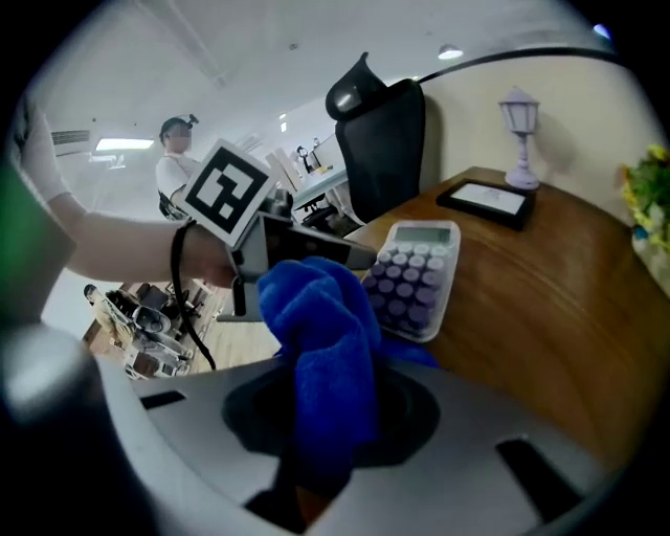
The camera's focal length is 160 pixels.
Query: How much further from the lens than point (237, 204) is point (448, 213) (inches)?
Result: It's 5.3 inches farther away.
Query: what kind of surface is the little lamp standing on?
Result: a brown wooden desk
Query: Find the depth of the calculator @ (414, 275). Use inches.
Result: The depth is 5.9 inches.
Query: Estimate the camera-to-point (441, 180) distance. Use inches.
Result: The depth is 17.8 inches.
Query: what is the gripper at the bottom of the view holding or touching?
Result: it seems to be holding a bunched-up blue cloth.
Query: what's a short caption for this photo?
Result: gripper view of a desk and office
